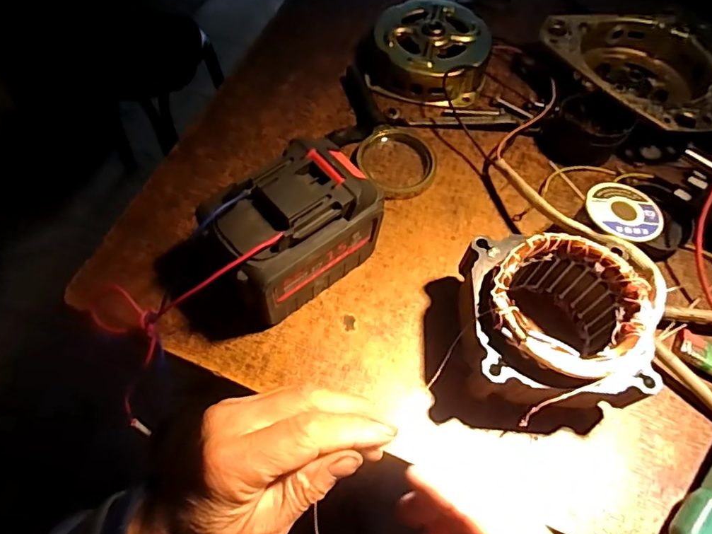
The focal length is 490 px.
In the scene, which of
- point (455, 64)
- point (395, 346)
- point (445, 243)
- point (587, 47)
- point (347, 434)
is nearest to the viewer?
point (347, 434)

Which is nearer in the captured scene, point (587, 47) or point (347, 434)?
point (347, 434)

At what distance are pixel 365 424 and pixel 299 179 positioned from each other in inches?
6.35

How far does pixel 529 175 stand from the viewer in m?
0.443

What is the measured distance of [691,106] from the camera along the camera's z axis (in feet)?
1.446

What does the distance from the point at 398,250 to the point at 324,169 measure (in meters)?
0.104

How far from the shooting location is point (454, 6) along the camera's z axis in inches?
19.58

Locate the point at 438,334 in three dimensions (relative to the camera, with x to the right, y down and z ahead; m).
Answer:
(0.058, 0.049, 0.362)

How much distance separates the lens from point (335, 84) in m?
0.484

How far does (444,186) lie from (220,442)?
29.1 centimetres

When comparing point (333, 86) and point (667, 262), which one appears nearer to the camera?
point (667, 262)

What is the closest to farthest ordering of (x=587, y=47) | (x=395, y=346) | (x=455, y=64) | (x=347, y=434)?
1. (x=347, y=434)
2. (x=395, y=346)
3. (x=455, y=64)
4. (x=587, y=47)

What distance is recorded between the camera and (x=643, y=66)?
1.679ft

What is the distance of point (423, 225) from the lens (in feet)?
1.350

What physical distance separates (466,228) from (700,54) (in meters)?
0.291

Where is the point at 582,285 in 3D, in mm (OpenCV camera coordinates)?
(150, 13, 344)

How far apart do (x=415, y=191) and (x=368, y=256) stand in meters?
0.078

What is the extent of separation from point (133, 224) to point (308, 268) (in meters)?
0.165

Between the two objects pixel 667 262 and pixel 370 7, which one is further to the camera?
pixel 370 7

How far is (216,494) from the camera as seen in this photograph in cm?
22.1

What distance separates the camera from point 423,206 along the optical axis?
1.378 ft

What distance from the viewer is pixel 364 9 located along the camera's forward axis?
0.545 metres

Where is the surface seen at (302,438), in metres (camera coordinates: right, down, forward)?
(-0.026, 0.081, 0.229)
